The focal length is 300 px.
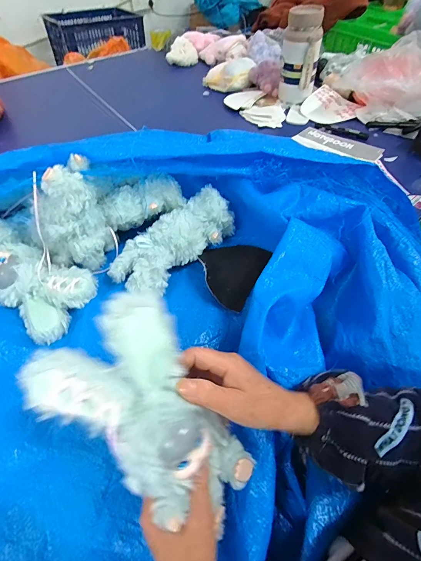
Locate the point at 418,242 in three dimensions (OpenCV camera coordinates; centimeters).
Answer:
(34.9, -6.3, 51.0)

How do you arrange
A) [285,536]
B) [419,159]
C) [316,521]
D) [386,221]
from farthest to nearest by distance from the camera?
[419,159], [386,221], [285,536], [316,521]

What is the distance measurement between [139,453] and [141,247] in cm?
30.4

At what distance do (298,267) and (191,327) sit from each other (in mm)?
170

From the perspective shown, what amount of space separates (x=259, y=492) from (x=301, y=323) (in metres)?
0.222

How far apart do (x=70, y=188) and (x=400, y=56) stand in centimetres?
80.0

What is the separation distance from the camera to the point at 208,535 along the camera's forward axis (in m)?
0.263

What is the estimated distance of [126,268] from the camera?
0.469 metres

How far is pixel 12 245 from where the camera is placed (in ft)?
1.508

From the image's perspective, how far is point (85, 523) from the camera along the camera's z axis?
0.333 m

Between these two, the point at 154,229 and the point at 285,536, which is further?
the point at 154,229

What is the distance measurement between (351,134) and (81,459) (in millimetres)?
829

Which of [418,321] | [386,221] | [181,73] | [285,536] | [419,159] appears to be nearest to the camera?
[285,536]

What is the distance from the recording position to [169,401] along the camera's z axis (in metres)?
0.264

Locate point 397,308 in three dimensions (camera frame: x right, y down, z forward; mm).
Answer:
(253, 38, 413)

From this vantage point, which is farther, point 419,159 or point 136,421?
point 419,159

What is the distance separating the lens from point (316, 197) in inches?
18.68

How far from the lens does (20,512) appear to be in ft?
1.052

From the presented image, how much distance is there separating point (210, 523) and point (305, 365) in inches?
7.94

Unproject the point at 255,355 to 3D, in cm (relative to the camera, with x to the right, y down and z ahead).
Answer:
(5.1, 8.4, 34.3)

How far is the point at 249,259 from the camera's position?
50.0cm

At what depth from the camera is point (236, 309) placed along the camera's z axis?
44.8cm

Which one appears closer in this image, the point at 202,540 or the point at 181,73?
the point at 202,540
